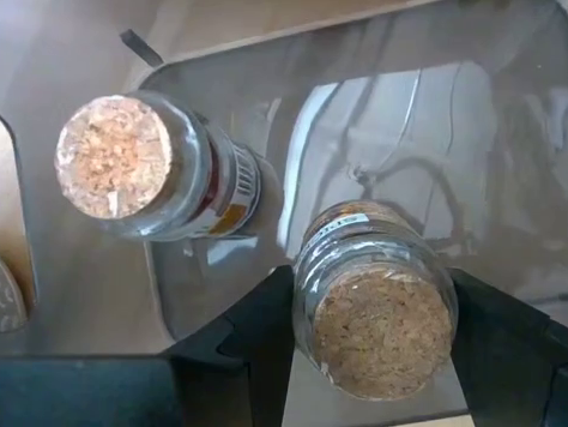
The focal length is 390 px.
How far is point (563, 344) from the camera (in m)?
0.06
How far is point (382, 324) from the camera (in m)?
0.08
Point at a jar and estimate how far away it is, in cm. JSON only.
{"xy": [156, 175], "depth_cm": 9.2}
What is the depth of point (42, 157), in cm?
16.1
